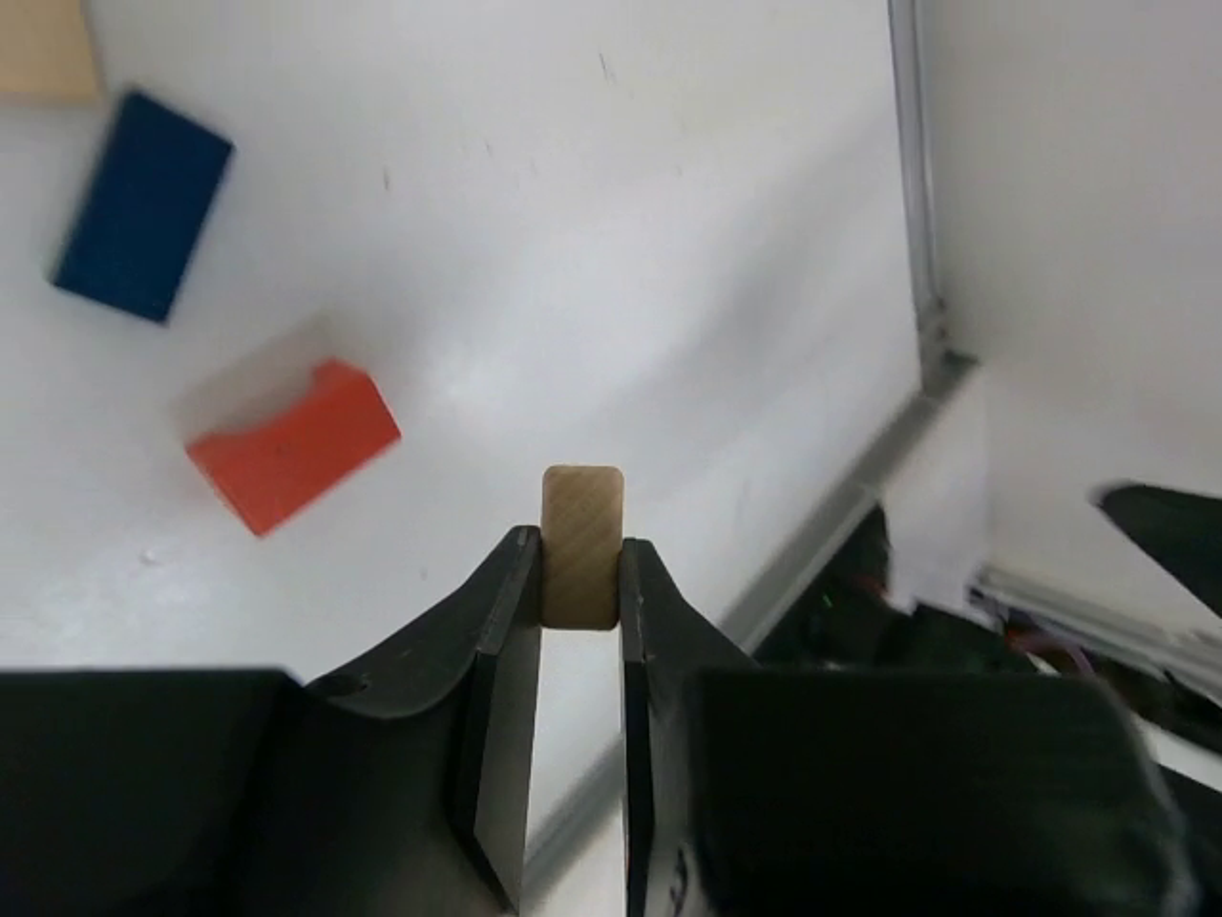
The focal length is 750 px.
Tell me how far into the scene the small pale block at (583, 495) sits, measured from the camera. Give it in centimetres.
That's 14.2 cm.

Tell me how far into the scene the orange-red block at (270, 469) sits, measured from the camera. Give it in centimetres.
That's 24.0 cm.

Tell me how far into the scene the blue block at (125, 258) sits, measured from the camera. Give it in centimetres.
That's 21.2 cm.

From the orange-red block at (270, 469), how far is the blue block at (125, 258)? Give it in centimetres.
Best guess: 7.3 cm.

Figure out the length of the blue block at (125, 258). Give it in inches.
About 2.3 in.

